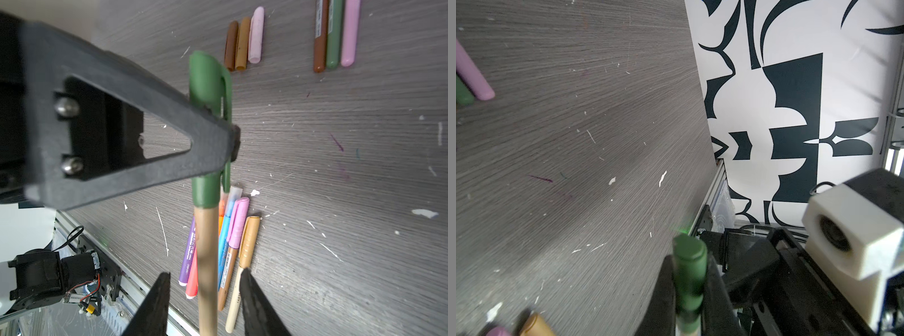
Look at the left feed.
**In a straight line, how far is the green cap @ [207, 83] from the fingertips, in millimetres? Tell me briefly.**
85 mm.

